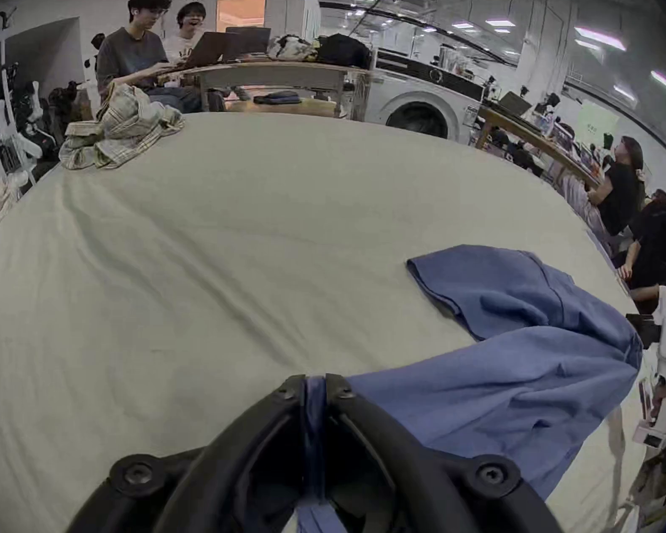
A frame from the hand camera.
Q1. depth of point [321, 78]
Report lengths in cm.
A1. Depth: 90.1 cm.

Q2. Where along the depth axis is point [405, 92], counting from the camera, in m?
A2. Somewhere near 0.909 m.

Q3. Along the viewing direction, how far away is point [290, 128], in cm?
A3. Looks like 54.6 cm.

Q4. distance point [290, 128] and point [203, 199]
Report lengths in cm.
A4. About 37.5 cm apart.

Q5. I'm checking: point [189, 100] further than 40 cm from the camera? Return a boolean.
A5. true

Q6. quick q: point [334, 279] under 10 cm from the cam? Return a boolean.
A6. false

